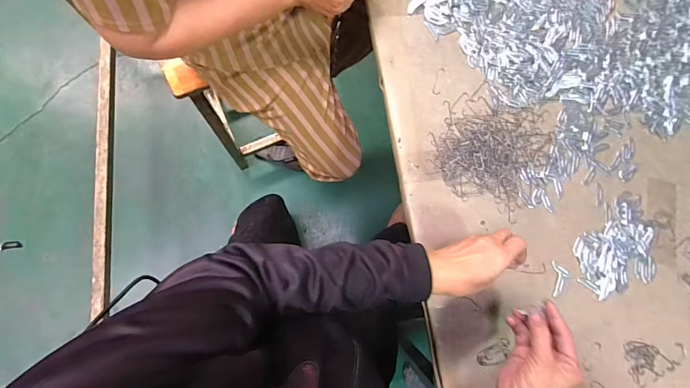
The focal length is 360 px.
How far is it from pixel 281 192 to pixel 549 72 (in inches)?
35.63

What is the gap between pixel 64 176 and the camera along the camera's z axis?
1282 millimetres

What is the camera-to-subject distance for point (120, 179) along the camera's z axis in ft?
4.033

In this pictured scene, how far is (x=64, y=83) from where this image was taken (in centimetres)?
131.6

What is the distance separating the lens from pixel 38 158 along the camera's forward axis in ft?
4.145

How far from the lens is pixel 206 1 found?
1.487 feet

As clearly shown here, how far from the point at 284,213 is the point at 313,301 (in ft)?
1.633

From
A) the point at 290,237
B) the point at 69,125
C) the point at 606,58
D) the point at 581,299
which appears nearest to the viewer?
the point at 581,299

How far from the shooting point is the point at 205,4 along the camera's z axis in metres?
0.453

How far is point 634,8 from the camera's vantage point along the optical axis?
61.1 cm

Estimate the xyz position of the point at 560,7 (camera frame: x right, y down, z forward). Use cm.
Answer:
(35.7, -31.1, 60.1)

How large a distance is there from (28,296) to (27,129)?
577 millimetres

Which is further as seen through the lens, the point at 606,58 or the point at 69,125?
the point at 69,125

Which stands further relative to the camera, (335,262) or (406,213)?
(406,213)

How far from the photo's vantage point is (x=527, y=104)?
0.574 meters

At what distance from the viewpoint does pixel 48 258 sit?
1265 millimetres

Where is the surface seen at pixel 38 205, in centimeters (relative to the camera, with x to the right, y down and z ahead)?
(-106.9, 3.9, 126.4)

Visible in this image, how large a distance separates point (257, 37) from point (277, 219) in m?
0.366

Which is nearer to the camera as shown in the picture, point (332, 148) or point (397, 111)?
point (397, 111)

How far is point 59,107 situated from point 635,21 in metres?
1.657

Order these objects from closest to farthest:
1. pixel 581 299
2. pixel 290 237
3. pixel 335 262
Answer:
1. pixel 335 262
2. pixel 581 299
3. pixel 290 237

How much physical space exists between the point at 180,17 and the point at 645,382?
801 millimetres

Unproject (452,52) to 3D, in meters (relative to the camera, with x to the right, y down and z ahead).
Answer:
(0.172, -0.227, 0.580)
